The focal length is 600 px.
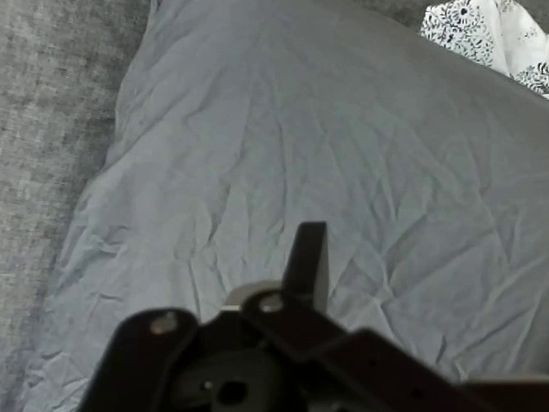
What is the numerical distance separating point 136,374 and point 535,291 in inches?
11.81

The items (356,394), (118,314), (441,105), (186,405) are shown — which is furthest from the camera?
(118,314)

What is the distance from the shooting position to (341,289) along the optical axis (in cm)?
36.8

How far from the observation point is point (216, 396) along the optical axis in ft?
0.386

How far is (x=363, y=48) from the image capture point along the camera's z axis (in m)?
0.338

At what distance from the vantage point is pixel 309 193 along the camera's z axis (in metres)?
0.362

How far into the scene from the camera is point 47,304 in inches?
19.91

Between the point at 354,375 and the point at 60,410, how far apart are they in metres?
0.464

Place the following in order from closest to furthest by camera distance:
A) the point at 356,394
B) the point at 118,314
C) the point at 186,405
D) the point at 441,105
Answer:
the point at 356,394, the point at 186,405, the point at 441,105, the point at 118,314

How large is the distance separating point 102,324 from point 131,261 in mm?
65

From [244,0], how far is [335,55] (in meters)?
0.063

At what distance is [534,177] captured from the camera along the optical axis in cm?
32.8

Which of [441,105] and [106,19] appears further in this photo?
[106,19]

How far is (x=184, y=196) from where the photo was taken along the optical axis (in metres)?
0.387

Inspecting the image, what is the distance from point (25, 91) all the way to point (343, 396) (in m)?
0.432

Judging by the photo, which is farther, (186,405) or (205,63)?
(205,63)

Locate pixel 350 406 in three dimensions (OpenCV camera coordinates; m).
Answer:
(0.011, 0.029, 0.088)

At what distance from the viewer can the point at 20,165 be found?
0.487m

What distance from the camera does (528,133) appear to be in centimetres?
32.6

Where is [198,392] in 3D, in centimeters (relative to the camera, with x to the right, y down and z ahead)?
(-1.3, 3.4, 11.4)

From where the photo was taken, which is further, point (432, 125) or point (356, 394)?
point (432, 125)

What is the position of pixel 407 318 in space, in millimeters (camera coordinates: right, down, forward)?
(81, 69, 362)

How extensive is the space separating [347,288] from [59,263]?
0.809 feet
